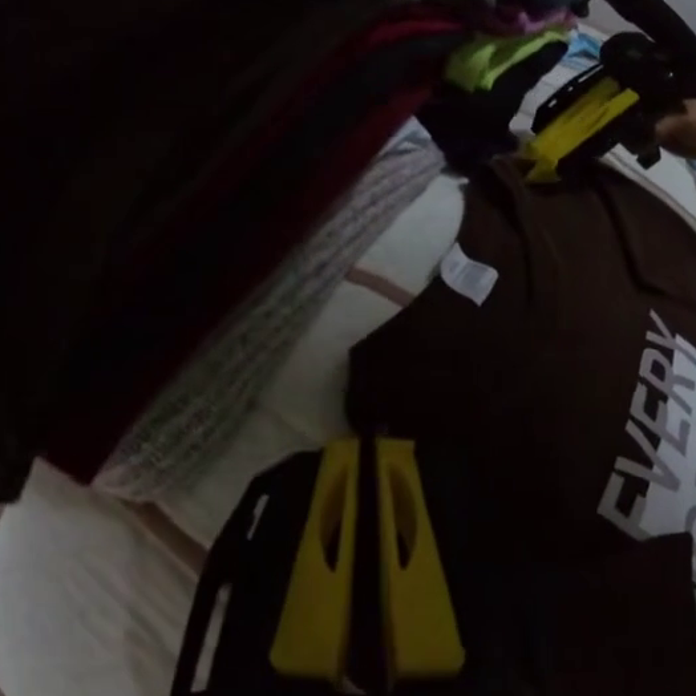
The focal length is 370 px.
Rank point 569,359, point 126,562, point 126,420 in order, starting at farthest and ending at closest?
point 569,359, point 126,562, point 126,420

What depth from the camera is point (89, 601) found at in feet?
0.532

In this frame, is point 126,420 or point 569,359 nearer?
point 126,420

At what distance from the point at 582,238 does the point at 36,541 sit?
520 mm

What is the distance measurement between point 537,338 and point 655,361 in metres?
0.125

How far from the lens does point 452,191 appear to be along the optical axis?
0.341 m

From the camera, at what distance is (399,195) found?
0.277 metres

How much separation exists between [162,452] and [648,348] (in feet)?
1.215

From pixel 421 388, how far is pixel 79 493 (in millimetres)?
241

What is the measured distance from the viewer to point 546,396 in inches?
9.31

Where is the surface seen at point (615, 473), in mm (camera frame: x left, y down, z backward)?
(-190, 77, -211)

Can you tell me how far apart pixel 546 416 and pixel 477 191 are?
0.227m

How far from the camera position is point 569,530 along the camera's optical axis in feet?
0.629

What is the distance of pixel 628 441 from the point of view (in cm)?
22.4

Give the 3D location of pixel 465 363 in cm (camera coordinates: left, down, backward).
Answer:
(-7.9, 0.8, -24.6)

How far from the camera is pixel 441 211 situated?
0.325 m

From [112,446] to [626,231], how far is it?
465mm

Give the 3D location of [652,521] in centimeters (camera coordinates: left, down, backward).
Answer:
(-22.5, 10.9, -19.5)

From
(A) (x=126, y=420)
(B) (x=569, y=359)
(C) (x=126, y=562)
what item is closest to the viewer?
(A) (x=126, y=420)

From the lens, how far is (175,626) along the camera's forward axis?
6.31 inches

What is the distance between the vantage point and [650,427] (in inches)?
9.08

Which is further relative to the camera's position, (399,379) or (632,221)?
(632,221)

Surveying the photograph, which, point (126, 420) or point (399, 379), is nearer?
point (126, 420)
